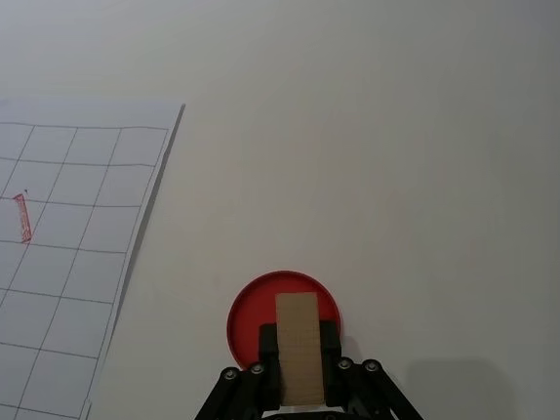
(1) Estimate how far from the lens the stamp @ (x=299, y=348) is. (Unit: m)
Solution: 0.160 m
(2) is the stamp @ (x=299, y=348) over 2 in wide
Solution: no
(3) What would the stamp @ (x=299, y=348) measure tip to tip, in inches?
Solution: 1.8 in
